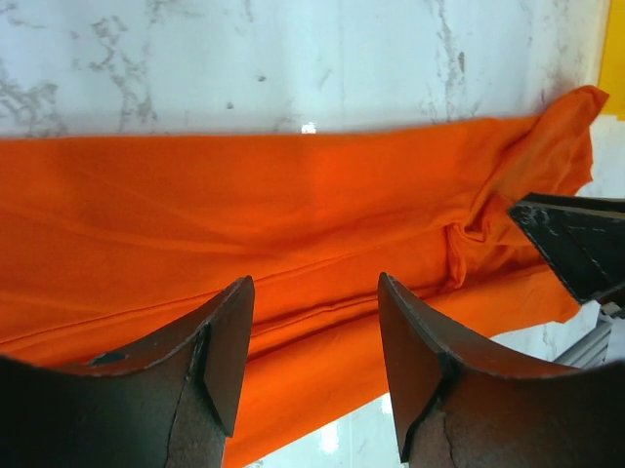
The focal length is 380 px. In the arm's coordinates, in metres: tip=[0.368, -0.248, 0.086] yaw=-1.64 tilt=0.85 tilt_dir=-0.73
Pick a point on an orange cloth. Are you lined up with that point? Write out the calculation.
Orange cloth: at (245, 215)
Spot straight below the gripper: (240, 244)
Gap right in the image ~ 0.004 m
Gap up in the image ~ 0.015 m
Image right, in the arm's axes = (cos(yaw), sin(yaw)) = (cos(-1.64), sin(-1.64)) = (-0.069, -0.998)
Image up, in the arm's axes = (-sin(yaw), cos(yaw)) = (0.998, -0.069)
Move = gap right * image right + gap up * image up = 0.004 * (-0.069, -0.998) + 0.015 * (0.998, -0.069) = (0.015, -0.005) m
Target = tip + move = (0.368, -0.248) + (0.015, -0.005) = (0.383, -0.253) m
Distance to move = sqrt(0.015**2 + (-0.005)**2) = 0.016 m
Lined up (within 0.02 m)? 0.016 < 0.02, so yes
